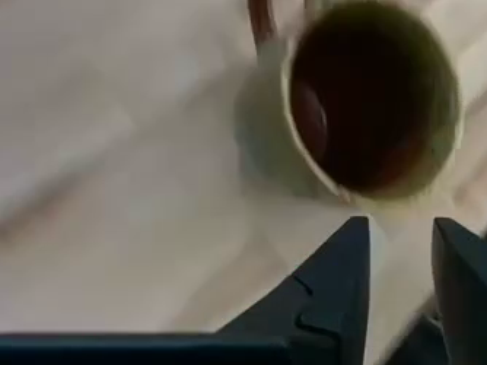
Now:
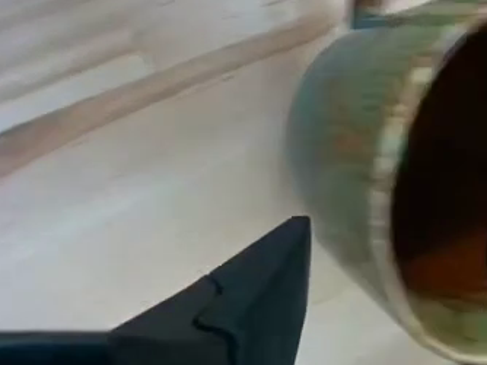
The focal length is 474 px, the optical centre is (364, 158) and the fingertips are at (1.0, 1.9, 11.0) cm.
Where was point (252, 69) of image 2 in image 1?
[202, 103]
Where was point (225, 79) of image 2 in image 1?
[185, 112]
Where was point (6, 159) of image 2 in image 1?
[55, 201]
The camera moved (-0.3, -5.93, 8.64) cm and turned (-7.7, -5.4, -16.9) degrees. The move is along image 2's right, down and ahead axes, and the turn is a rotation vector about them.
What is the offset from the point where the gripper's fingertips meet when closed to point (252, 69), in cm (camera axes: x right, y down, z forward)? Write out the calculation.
Match in image 1: (202, 103)
Lens distortion: small
Without the rotation = (202, 103) rotated by (7.7, 5.4, 16.9) degrees = (278, 1)
Shift in y = 1 - 69 = -68 px
Pixels from centre = 1 - 158 = -157 px
Depth = (focal length * move down - pixels from centre * move ahead) / shift = (474 * (-5.93) - (-157) * 8.64) / (-68) = (-2810.82 - (-1356.48)) / (-68) = -1454.34 / (-68) = 21.4 cm
Right of the camera = (x - centre x) * depth / focal length = (252 - 364) * 21.4 / 474 = -5.1 cm
Down from the camera = (y - centre y) * depth / focal length = (69 - 158) * 21.4 / 474 = -4.0 cm
Offset = (right, down, depth) - fingertips = (-5.1, -4.0, 21.4) - (1.0, 1.9, 11.0) = (-6.1, -5.9, 10.4) cm
Between the fingers? no
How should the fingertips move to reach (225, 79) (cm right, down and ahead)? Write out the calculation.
Match in image 1: (185, 112)
Lens distortion: small
Without the rotation = (185, 112) rotated by (7.7, 5.4, 16.9) degrees = (260, 6)
Shift in y = 6 - 79 = -73 px
Pixels from centre = 6 - 158 = -152 px
Depth = (focal length * move down - pixels from centre * move ahead) / shift = (474 * (-5.93) - (-152) * 8.64) / (-73) = (-2810.82 - (-1313.28)) / (-73) = -1497.54 / (-73) = 20.5 cm
Right of the camera = (x - centre x) * depth / focal length = (225 - 364) * 20.5 / 474 = -6.0 cm
Down from the camera = (y - centre y) * depth / focal length = (79 - 158) * 20.5 / 474 = -3.4 cm
Offset = (right, down, depth) - fingertips = (-6.0, -3.4, 20.5) - (1.0, 1.9, 11.0) = (-7.0, -5.3, 9.5) cm
Between the fingers? no
